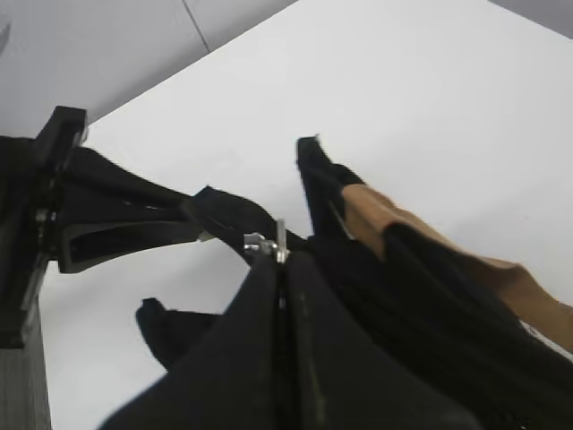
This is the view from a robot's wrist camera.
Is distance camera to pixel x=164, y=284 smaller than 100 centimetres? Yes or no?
Yes
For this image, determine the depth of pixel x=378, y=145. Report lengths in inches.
15 inches
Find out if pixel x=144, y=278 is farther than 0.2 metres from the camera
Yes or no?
Yes
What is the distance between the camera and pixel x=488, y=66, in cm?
40 centimetres
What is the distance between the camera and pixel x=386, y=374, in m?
0.07 metres
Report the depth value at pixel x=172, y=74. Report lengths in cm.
63 centimetres
